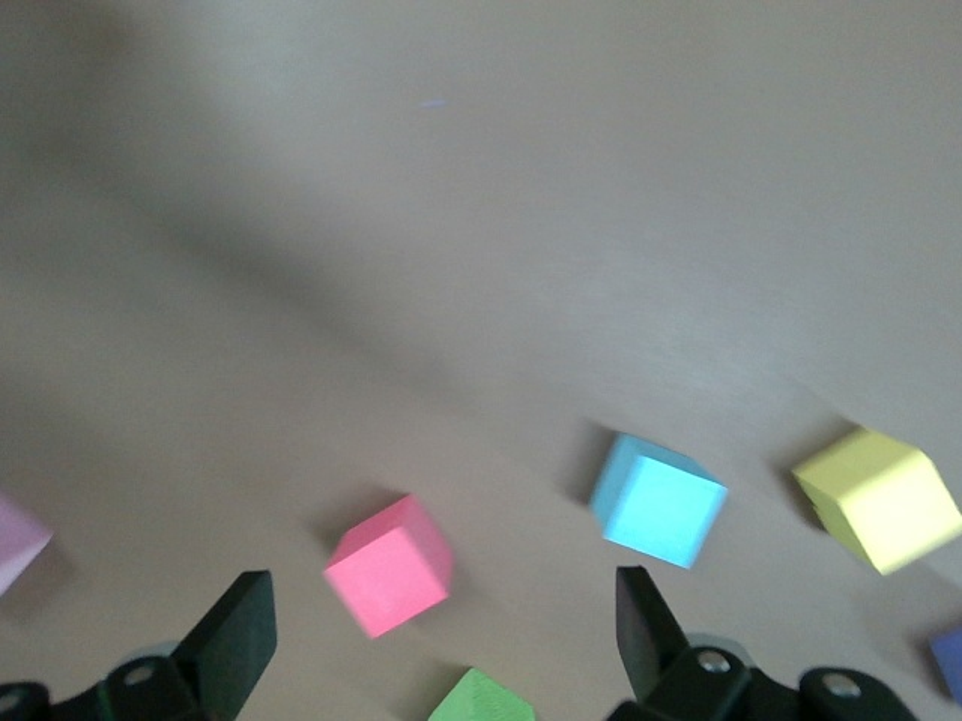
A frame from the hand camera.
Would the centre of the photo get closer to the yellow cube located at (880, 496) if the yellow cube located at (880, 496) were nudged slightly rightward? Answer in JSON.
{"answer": "no"}
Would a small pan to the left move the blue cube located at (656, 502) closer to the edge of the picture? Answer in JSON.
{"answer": "yes"}
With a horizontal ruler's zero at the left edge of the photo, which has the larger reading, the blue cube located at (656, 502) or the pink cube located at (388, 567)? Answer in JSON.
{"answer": "the blue cube"}
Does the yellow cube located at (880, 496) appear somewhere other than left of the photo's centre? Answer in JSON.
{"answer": "yes"}
